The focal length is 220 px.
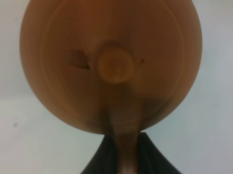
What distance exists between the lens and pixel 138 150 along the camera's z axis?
0.338 ft

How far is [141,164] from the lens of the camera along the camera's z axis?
0.096m
